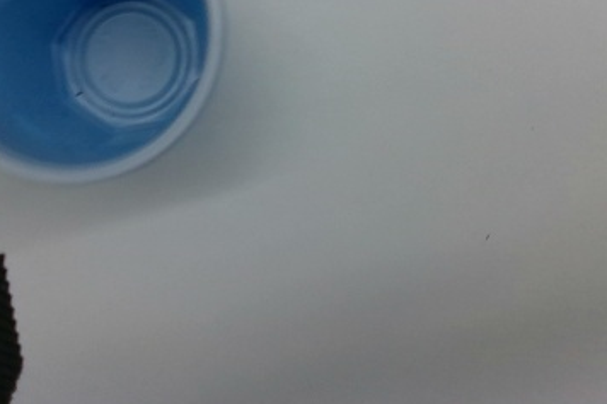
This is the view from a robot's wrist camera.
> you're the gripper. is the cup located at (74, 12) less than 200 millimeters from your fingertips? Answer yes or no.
Yes
